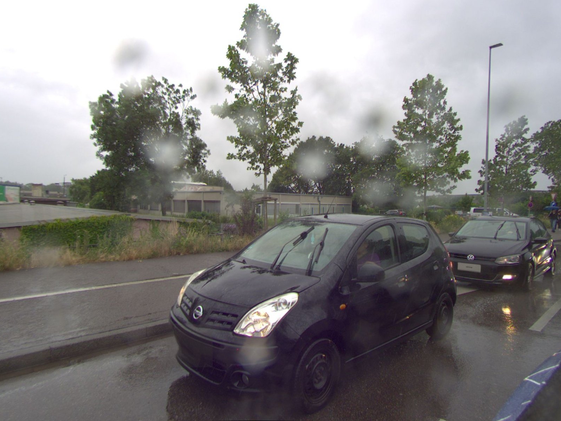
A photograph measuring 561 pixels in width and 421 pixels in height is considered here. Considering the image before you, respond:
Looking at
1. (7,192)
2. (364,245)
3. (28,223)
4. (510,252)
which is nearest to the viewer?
(364,245)

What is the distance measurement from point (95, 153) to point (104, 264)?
30.0 m

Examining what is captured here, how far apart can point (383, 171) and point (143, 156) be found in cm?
5034

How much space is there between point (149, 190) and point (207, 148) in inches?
341

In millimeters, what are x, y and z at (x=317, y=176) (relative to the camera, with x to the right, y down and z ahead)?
(7567, -6845, 74002)

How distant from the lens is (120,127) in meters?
28.4

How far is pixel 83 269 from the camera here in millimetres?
6564

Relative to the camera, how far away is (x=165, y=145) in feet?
115

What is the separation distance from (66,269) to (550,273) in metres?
10.9

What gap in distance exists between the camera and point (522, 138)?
91.3 ft

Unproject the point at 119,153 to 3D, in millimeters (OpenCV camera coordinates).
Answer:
(-14879, -5002, 31038)

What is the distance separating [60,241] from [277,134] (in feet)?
40.8

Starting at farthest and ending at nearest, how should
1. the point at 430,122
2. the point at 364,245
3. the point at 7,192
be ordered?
the point at 7,192, the point at 430,122, the point at 364,245

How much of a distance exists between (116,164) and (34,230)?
1566 centimetres

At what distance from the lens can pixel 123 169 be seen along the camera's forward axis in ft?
103

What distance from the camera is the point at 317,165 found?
77155 millimetres

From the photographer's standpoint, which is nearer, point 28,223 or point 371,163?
point 28,223

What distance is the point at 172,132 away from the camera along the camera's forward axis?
3554 cm

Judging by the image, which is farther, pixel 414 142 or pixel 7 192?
pixel 7 192

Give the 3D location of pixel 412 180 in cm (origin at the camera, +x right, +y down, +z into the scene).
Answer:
(738, -166, 2014)

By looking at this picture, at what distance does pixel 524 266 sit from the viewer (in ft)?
22.4

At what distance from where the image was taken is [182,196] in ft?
178

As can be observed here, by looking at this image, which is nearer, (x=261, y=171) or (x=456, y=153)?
(x=261, y=171)
